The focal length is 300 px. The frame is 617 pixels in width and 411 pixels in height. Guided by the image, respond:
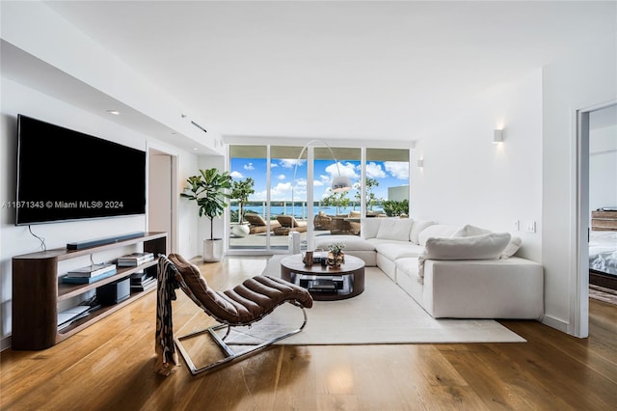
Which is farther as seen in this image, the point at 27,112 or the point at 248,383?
the point at 27,112

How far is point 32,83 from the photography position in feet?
8.14

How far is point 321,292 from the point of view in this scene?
3.64 m

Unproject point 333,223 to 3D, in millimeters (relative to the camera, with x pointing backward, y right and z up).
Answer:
(-6824, 551, -400)

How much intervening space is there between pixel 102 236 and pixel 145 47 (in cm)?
210

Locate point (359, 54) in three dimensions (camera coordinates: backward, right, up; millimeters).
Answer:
(-2814, 468, 1394)

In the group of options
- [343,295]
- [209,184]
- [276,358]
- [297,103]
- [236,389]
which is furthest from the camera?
[209,184]

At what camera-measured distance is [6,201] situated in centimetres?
241

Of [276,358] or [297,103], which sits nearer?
[276,358]

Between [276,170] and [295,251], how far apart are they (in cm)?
211

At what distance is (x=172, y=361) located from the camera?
2127mm

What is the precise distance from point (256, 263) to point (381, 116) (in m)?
3.38

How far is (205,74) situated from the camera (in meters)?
3.30

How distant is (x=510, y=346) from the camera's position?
249 centimetres

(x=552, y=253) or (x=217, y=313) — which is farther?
(x=552, y=253)

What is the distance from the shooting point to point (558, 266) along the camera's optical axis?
2.85 m

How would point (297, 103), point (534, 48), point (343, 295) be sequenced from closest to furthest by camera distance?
point (534, 48), point (343, 295), point (297, 103)

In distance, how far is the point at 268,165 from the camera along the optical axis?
22.0ft

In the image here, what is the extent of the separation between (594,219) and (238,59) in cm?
658

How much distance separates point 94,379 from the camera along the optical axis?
202cm

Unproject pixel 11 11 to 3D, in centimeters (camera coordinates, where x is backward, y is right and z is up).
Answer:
(-186, -181, 119)

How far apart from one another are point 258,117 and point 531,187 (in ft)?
12.6

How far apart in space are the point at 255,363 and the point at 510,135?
3655 millimetres
